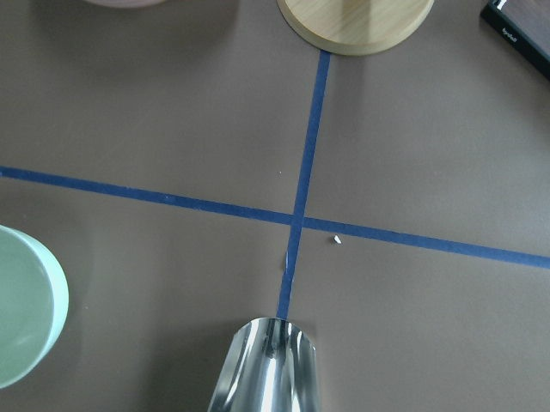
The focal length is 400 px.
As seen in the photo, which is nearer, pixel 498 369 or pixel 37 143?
pixel 498 369

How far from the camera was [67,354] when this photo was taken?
37.0 centimetres

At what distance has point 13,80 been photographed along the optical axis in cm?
38.5

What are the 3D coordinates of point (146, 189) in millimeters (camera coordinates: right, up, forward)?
(-121, 15, 372)

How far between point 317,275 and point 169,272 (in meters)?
0.14

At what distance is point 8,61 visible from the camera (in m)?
0.39

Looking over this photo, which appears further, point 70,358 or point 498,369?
point 70,358

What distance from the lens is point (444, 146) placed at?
1.174ft

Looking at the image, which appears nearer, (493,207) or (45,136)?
(493,207)

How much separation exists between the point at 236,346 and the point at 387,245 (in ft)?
0.52

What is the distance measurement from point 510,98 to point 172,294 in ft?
1.16

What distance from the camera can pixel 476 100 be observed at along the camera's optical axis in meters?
0.36

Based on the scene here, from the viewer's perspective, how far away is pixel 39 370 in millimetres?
370

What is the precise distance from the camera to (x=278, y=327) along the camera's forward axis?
35.0 centimetres

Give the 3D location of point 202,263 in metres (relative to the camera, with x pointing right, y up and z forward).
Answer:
(-0.068, -0.055, 0.366)

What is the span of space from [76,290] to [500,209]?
1.293 ft

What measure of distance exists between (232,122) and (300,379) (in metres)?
0.24

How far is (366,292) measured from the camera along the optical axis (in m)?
0.36

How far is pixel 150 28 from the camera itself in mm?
379

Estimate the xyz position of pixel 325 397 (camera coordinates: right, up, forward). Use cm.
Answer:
(4.4, -17.2, 35.4)

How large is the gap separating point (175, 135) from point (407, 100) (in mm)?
216
